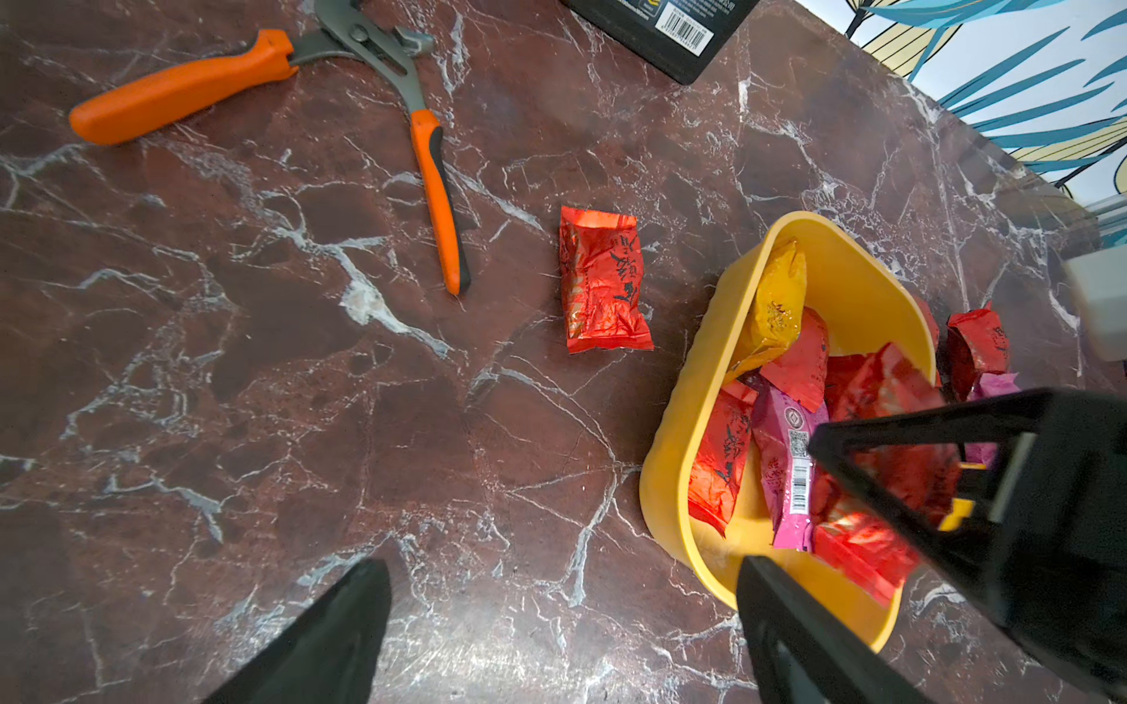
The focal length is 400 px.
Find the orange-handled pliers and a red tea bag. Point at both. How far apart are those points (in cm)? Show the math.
Orange-handled pliers: at (142, 106), depth ~ 19.5 cm
Red tea bag: at (600, 250), depth ~ 25.3 cm
Offset across the image ~ 23.8 cm
Depth offset = 25.3 - 19.5 = 5.8 cm
Total distance = sqrt(offset across the image**2 + depth offset**2) = sqrt(23.8**2 + 5.8**2) = 24.5 cm
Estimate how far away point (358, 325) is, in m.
0.225
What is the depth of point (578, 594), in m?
0.236
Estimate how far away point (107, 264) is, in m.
0.193
